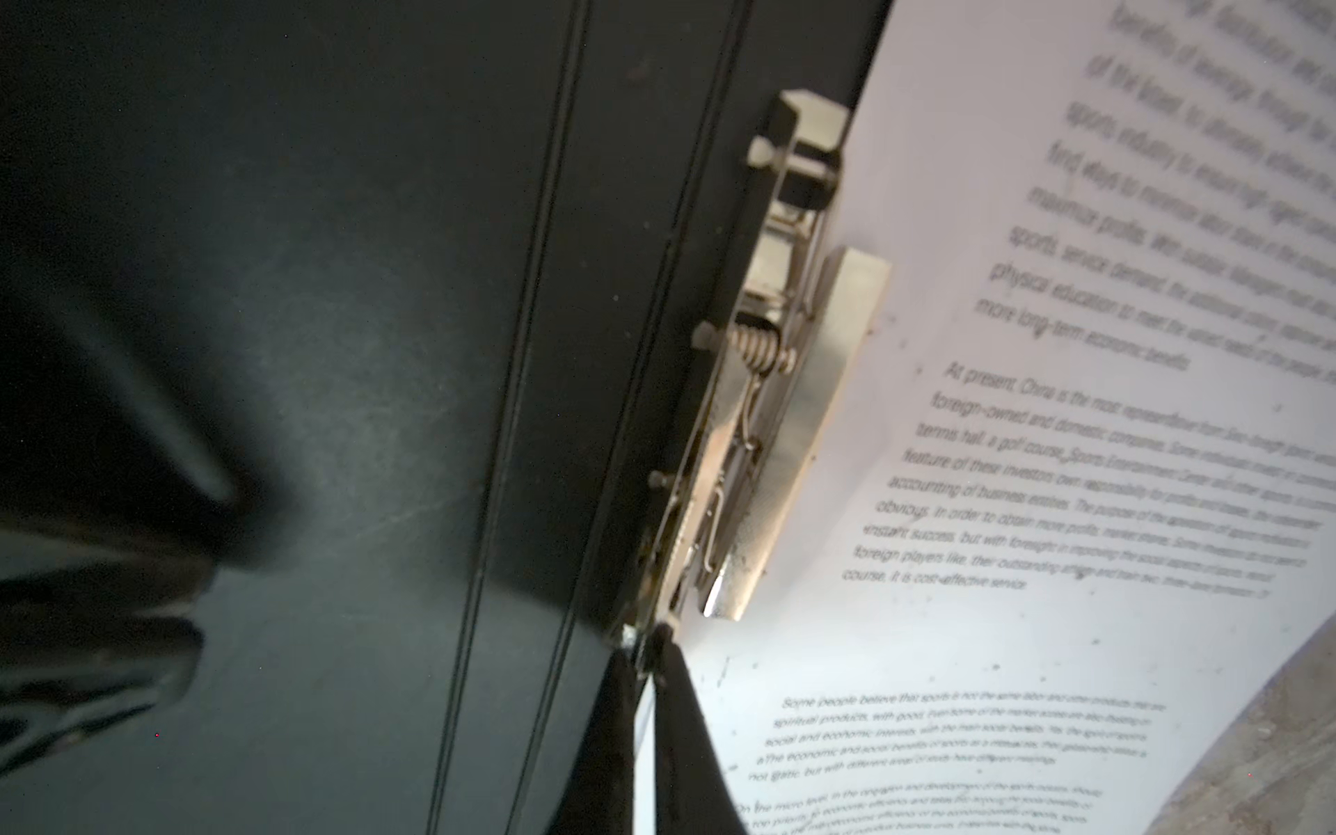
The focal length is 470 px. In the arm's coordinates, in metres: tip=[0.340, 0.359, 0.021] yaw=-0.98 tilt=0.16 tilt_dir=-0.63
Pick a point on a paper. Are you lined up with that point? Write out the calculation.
Paper: at (1051, 566)
Spot straight below the gripper: (627, 646)
Gap right in the image: about 0.104 m
Gap up in the image: about 0.006 m
Image right, in the arm's axes = (cos(yaw), sin(yaw)) = (cos(-0.98), sin(-0.98)) = (0.557, -0.830)
Image up, in the arm's axes = (-sin(yaw), cos(yaw)) = (0.830, 0.557)
Move = gap right * image right + gap up * image up = 0.104 * (0.557, -0.830) + 0.006 * (0.830, 0.557) = (0.063, -0.083) m
Target = tip + move = (0.340, 0.359) + (0.063, -0.083) = (0.403, 0.276) m
Distance to move = sqrt(0.063^2 + (-0.083)^2) = 0.104 m
Lined up (within 0.02 m)? 0.104 >= 0.02, so no
